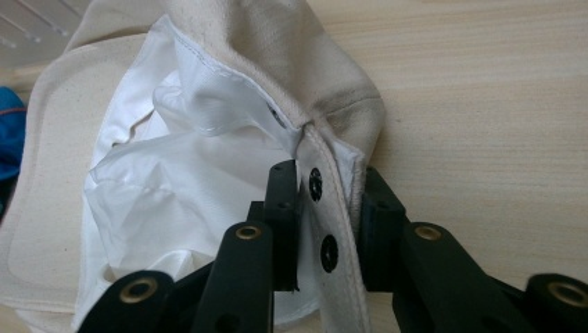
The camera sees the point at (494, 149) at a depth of 13.2 cm.
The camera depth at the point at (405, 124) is 14.9 cm.
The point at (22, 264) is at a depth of 22.6 cm.
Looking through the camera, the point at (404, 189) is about 14.0 cm away.
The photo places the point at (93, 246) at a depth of 19.9 cm.
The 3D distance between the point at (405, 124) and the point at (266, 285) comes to 11.9 cm.
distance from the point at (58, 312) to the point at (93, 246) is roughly 4.8 cm
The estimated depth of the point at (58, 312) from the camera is 19.6 cm.
